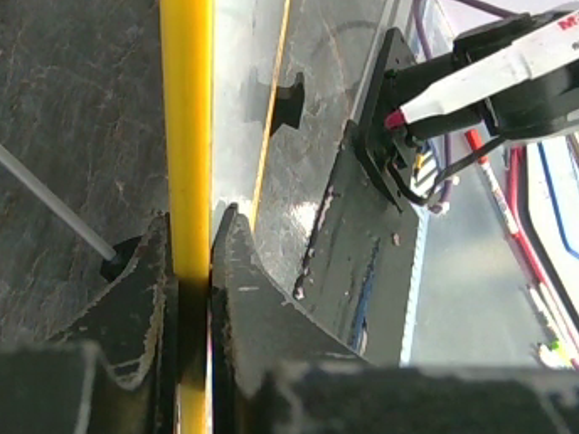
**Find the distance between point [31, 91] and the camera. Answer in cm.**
24.2cm

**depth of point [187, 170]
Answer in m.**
0.087m

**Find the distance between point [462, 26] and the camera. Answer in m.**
0.833m

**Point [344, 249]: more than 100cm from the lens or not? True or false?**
false

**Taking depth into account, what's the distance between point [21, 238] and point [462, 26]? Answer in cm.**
72.4cm

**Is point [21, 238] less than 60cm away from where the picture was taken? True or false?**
true

